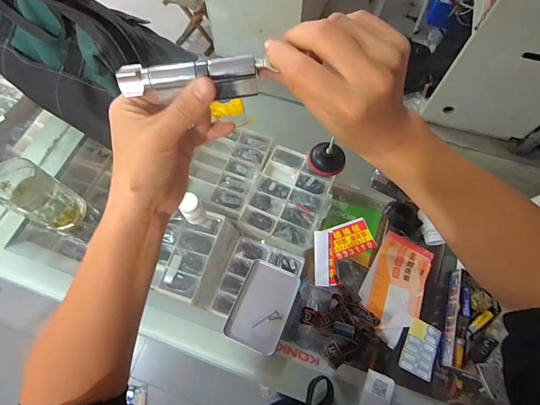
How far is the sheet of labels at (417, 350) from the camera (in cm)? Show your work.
Edge pixels: (427, 323), (413, 374)
Actual size ≈ 8.5 cm
Size in pixels = √((427 - 413)² + (374 - 323)²) = 53 px
Focal length ≈ 300 px
Depth = focal length × actual size / size in pixels = 300 × 8.5 / 53 = 48.1 cm
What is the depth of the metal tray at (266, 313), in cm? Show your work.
Edge pixels: (281, 268), (247, 347)
Actual size ≈ 14.2 cm
Size in pixels = √((281 - 247)² + (347 - 268)²) = 86 px
Depth = focal length × actual size / size in pixels = 300 × 14.2 / 86 = 49.5 cm
